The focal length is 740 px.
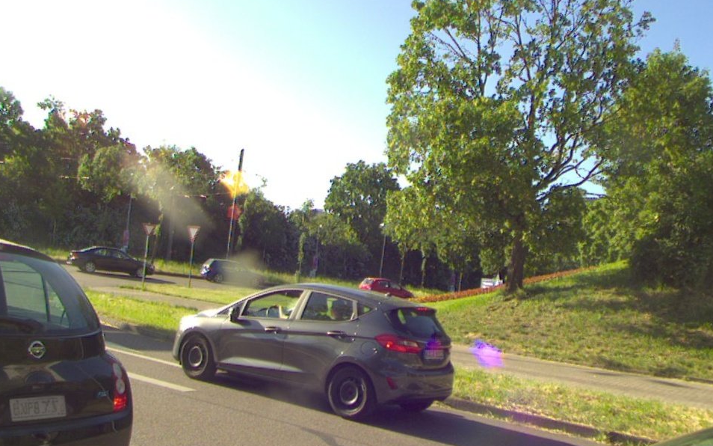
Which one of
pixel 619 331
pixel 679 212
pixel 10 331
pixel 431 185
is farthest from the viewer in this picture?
pixel 679 212

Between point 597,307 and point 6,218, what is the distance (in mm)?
62721

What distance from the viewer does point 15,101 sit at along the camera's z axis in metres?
73.6

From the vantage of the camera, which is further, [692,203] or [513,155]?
[513,155]

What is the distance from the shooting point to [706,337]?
702 inches

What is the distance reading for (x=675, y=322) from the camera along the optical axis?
62.7ft

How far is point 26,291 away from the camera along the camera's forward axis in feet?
13.1

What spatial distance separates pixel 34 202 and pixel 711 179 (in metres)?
66.9

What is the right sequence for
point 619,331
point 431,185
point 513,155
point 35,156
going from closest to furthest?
point 619,331 → point 431,185 → point 513,155 → point 35,156

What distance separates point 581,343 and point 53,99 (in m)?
69.1

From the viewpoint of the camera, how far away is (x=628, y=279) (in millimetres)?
22912

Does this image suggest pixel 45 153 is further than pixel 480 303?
Yes

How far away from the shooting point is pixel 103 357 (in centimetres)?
413

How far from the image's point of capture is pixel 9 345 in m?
3.61

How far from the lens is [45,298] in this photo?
13.3ft

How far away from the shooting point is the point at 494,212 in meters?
22.1

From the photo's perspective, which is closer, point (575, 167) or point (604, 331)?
point (604, 331)

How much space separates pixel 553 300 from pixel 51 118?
63.3 meters

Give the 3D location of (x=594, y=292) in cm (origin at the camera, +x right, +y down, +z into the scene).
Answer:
(724, 209, 2266)

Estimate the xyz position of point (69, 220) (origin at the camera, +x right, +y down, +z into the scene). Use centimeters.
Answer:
(-2850, -20, 7244)

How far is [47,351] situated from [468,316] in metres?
20.6

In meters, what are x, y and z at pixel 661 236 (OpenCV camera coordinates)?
(9.15, 0.44, 22.59)

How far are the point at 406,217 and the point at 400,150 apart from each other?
7.16 ft
